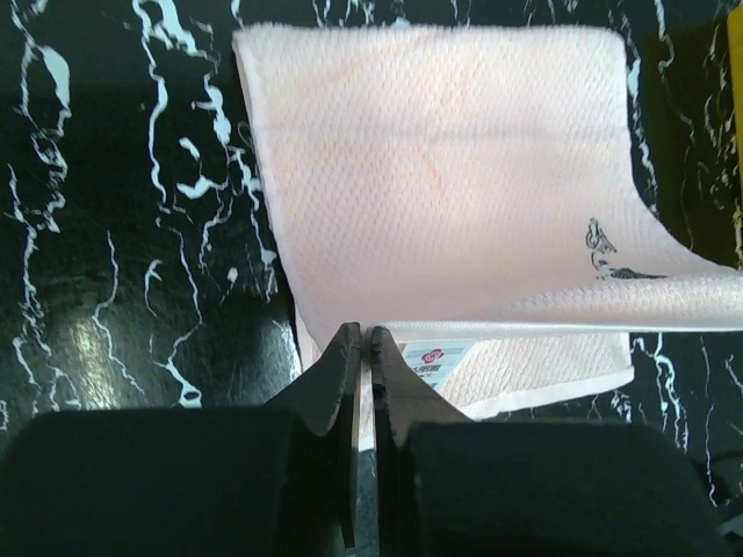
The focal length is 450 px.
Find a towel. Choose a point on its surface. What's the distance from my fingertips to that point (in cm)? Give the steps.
Where the fingertips would meet: at (367, 341), depth ≈ 14.9 cm
Towel: at (453, 202), depth ≈ 27.4 cm
Ahead = object depth − fingertip depth = 27.4 − 14.9 = 12.5 cm
Right of the fingertips ≈ 5.0 cm
Down from the fingertips ≈ -6.8 cm
Distance = √(ahead² + right² + down²) = √(12.5² + 5.0² + (-6.8)²) = 15.1 cm
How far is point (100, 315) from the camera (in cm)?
21.7
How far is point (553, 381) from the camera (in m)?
0.312
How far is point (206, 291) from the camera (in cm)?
23.4
